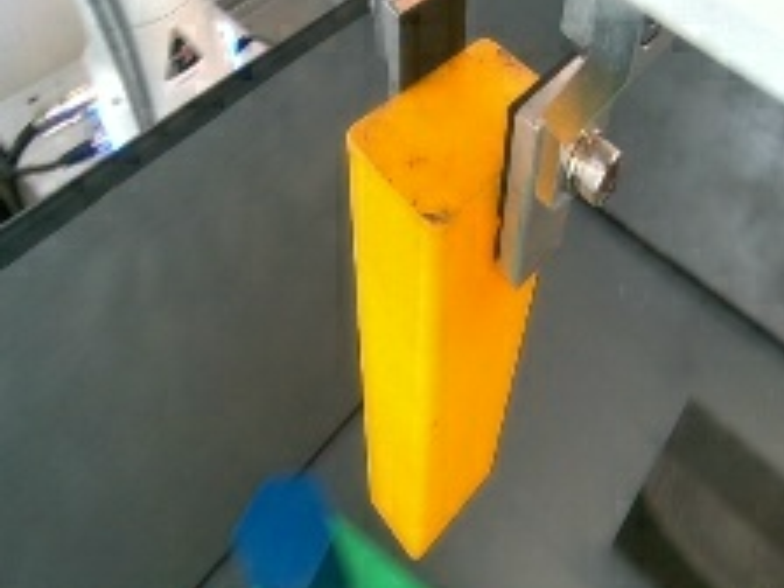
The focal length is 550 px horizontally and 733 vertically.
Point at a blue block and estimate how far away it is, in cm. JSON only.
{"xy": [288, 554], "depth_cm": 26.5}
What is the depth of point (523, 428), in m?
0.467
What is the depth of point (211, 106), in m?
0.411
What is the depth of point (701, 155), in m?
0.533
